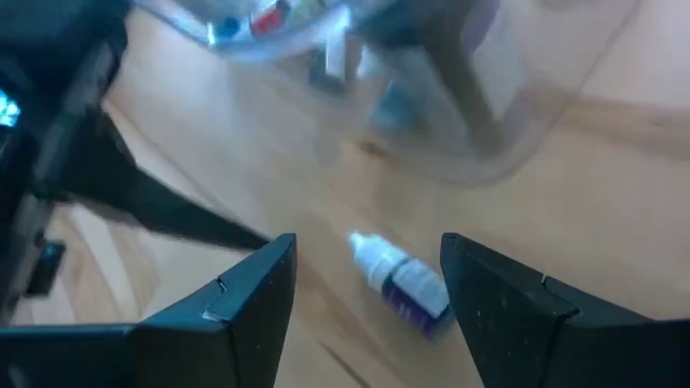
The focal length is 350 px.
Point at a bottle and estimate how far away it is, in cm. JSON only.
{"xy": [405, 281], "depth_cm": 12.0}
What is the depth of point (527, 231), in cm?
12.0
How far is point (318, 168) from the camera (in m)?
0.175
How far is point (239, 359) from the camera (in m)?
0.061
